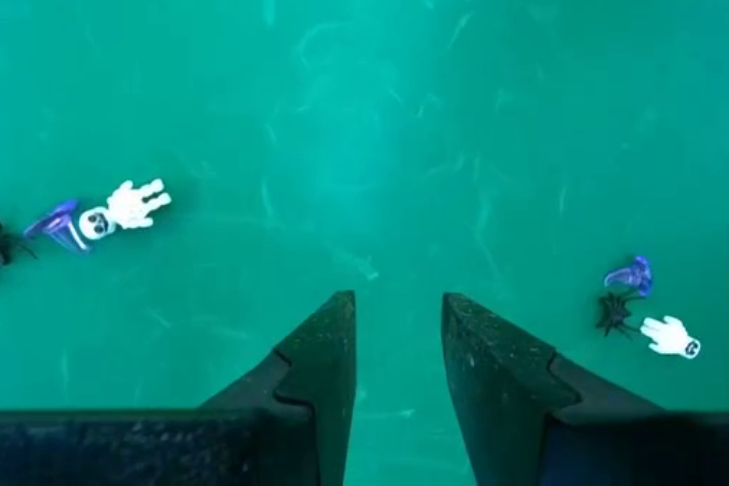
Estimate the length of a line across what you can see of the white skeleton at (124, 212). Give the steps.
True size ≈ 1.7 cm
Edge pixels: (118, 187), (128, 228)
Apparent size = √((128 - 118)² + (228 - 187)²) = 42 px
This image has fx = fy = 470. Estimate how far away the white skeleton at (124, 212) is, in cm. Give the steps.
Distance = focal length · true size / apparent size = 470 · 1.7 / 42 = 19.0 cm
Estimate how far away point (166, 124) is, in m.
0.196
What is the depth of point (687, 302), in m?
0.274
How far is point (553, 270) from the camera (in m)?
0.249
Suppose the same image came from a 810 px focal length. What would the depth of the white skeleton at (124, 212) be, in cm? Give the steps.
Distance = focal length · true size / apparent size = 810 · 1.7 / 42 = 32.8 cm
